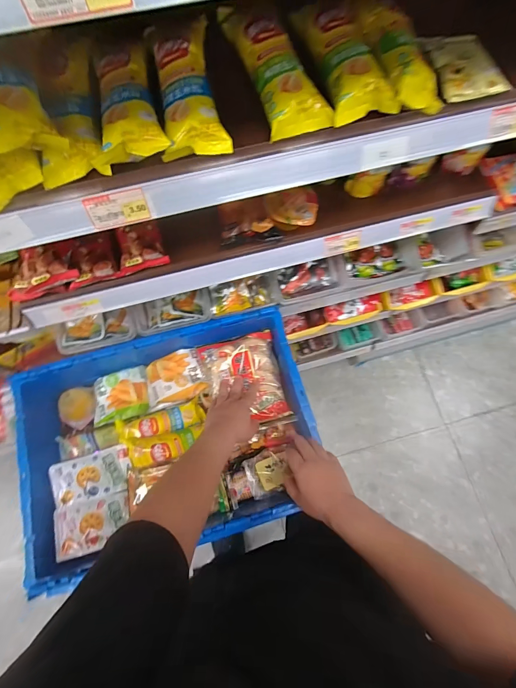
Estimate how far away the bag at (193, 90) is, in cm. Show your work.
Opposite edges: (181, 22), (198, 155)
Physical span ≈ 15.8 cm
Span in the image = √((198 − 181)² + (155 − 22)²) = 134 px
Focal length ≈ 330 px
Depth = focal length × physical span ÷ span in the image = 330 × 15.8 ÷ 134 = 38.9 cm
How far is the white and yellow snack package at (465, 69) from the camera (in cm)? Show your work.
Opposite edges: (419, 38), (510, 89)
Physical span ≈ 13.7 cm
Span in the image = √((510 − 419)² + (89 − 38)²) = 104 px
Depth = focal length × physical span ÷ span in the image = 330 × 13.7 ÷ 104 = 43.5 cm
